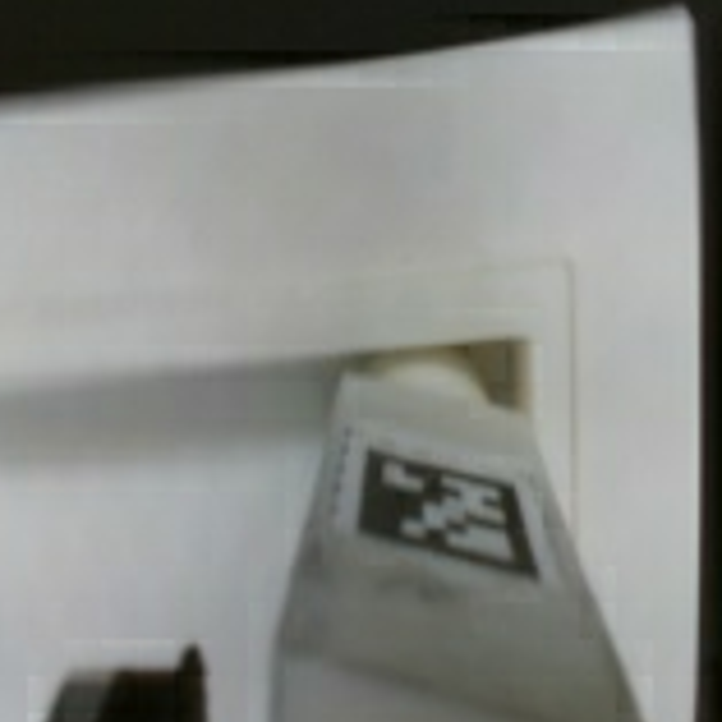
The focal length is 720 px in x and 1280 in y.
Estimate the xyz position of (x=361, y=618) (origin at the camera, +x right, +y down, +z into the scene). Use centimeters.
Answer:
(0.0, 1.4, 6.8)

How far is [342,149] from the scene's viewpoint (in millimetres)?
118

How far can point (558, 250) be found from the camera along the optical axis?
4.64 inches

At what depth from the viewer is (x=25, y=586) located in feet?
0.517

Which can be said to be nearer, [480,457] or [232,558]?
[480,457]

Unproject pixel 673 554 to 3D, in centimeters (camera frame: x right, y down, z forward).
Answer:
(5.3, 1.9, 12.1)

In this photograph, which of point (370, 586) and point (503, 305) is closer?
point (370, 586)

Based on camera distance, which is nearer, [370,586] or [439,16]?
[370,586]

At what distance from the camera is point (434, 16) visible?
14.1 cm

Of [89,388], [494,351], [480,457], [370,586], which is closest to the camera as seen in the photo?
[370,586]

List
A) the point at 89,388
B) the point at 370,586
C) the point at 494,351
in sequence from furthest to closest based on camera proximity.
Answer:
the point at 89,388, the point at 494,351, the point at 370,586

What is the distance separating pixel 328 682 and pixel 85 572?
110 mm

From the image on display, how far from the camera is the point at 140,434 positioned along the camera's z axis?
0.501 ft

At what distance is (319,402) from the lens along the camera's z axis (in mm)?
149

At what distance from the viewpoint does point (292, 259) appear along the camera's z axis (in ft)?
0.396

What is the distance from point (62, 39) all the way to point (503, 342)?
92 millimetres

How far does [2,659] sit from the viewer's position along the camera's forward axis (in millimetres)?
160

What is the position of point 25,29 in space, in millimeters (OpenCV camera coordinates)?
(-66, -37, 146)

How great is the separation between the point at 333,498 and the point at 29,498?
0.095m

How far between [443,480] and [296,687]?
39mm

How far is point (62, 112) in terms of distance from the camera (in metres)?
0.120

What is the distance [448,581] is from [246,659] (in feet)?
0.294
